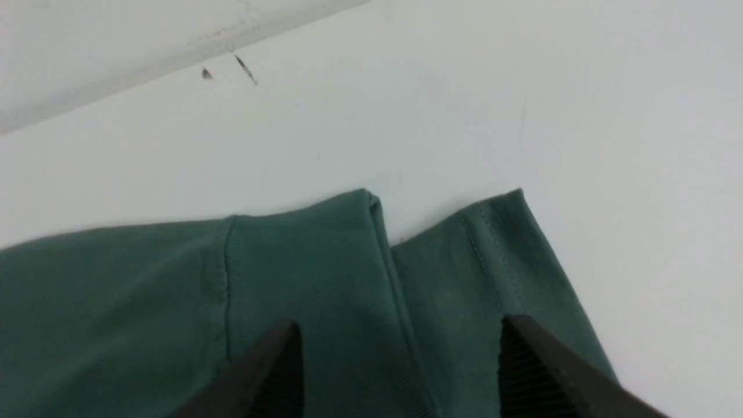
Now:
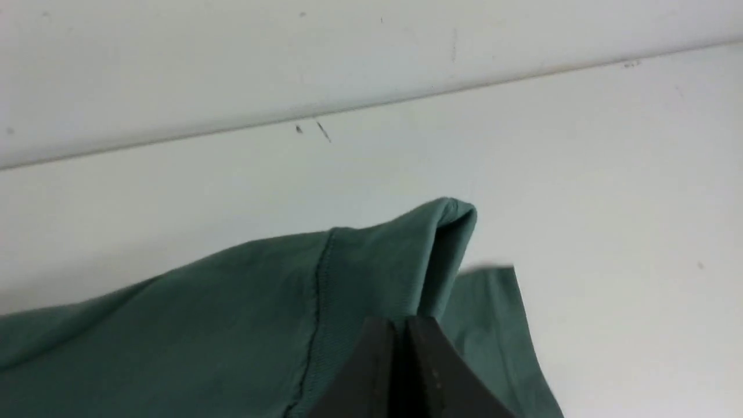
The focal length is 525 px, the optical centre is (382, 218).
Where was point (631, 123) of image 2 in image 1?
out of view
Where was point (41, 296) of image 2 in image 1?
out of view
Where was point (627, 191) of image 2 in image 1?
out of view
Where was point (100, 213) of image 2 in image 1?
out of view
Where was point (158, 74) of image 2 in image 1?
out of view
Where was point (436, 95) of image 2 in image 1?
out of view
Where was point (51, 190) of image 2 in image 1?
out of view
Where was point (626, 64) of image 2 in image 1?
out of view
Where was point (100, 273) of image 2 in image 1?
out of view
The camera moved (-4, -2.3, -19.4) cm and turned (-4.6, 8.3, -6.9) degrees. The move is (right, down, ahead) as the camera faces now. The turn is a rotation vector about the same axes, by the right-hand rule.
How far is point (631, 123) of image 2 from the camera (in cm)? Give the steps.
In image 1: out of view, so can't triangulate
Depth by eye ~ 41.6 cm
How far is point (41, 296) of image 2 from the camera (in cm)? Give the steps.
In image 1: out of view, so can't triangulate
Depth by eye ~ 37.3 cm
